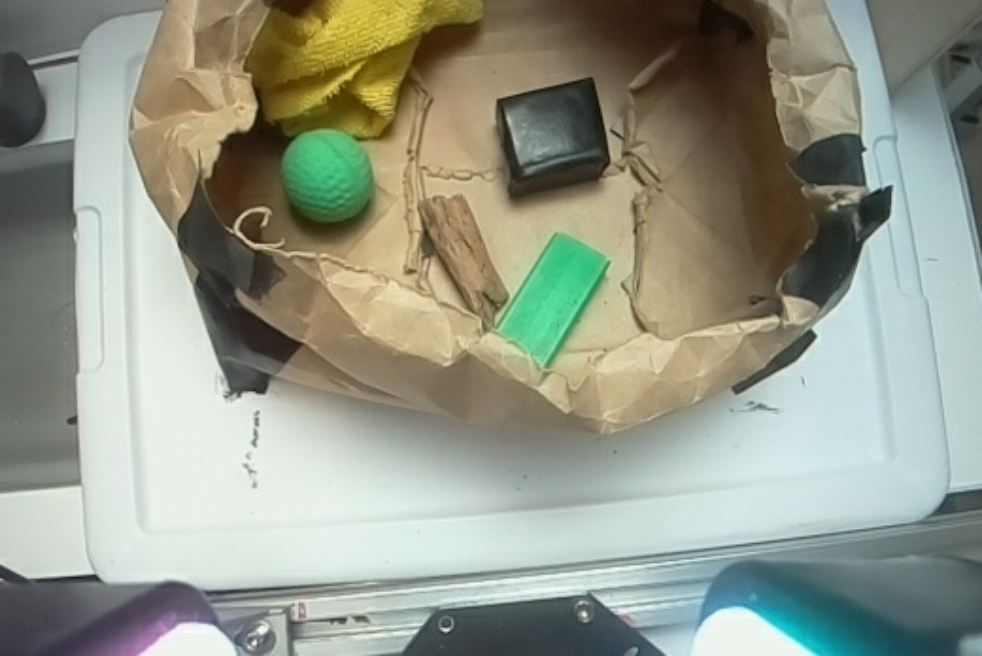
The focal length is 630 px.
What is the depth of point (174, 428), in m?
0.290
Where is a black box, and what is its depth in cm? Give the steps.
Pixel: (550, 137)
Opposite edges: (503, 148), (603, 126)
Size in the image = √((603 − 503)² + (148 − 126)²) = 102 px
Real size ≈ 4.7 cm
Distance = focal length × real size / size in the image = 630 × 4.7 / 102 = 29.0 cm
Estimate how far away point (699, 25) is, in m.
0.289
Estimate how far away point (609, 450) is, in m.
0.286
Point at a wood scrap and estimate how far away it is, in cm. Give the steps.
Pixel: (465, 250)
Opposite edges: (445, 268), (487, 249)
Size in the image = √((487 − 445)² + (268 − 249)²) = 46 px
Real size ≈ 2.1 cm
Distance = focal length × real size / size in the image = 630 × 2.1 / 46 = 28.8 cm
